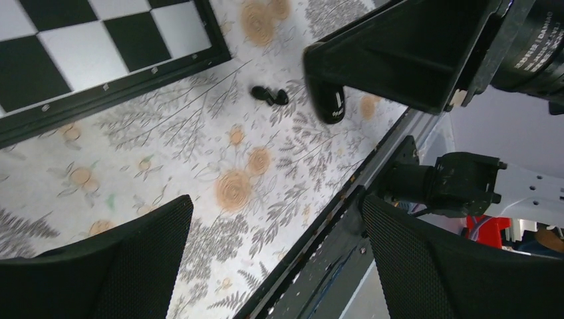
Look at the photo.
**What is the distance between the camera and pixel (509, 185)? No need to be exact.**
I'd say 35 cm.

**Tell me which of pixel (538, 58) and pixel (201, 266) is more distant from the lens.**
The more distant is pixel (201, 266).

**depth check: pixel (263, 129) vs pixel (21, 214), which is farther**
It would be pixel (263, 129).

